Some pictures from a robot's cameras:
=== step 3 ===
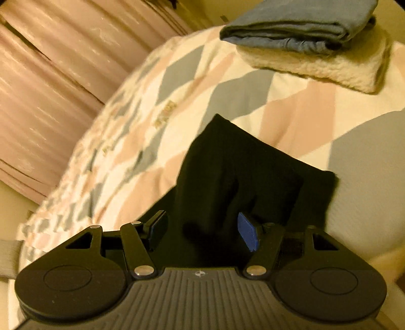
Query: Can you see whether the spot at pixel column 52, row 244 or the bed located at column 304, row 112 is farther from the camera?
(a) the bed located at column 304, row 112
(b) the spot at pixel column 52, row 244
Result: (b) the spot at pixel column 52, row 244
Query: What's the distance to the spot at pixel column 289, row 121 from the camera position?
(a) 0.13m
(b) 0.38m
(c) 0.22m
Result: (c) 0.22m
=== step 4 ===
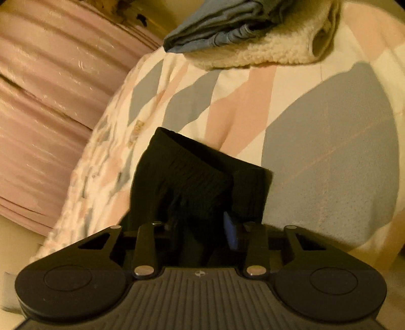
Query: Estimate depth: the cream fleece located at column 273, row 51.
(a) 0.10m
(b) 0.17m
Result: (b) 0.17m
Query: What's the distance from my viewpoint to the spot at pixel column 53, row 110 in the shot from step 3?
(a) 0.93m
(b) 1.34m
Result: (b) 1.34m
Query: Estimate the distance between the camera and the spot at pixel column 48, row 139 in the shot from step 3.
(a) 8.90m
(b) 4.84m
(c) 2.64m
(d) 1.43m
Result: (d) 1.43m
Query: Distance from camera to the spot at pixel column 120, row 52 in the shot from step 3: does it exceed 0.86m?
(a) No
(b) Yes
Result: (b) Yes
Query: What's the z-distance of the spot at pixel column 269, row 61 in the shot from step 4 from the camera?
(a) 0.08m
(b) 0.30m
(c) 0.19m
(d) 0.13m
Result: (c) 0.19m
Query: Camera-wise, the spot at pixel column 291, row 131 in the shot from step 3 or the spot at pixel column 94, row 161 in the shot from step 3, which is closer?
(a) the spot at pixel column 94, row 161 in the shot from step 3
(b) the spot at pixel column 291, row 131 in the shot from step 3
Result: (b) the spot at pixel column 291, row 131 in the shot from step 3
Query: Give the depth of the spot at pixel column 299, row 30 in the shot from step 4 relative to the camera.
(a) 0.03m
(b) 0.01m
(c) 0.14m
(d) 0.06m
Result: (c) 0.14m
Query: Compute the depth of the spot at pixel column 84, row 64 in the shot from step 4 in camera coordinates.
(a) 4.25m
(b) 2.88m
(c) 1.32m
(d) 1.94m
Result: (c) 1.32m
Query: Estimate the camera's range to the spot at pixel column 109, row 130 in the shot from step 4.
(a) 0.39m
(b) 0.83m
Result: (b) 0.83m
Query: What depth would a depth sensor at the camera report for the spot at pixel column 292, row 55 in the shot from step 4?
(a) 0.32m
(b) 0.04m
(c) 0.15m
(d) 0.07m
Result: (c) 0.15m
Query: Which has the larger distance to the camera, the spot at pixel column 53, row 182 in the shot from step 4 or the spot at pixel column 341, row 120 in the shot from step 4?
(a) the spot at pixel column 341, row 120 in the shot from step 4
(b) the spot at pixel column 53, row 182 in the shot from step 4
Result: (b) the spot at pixel column 53, row 182 in the shot from step 4
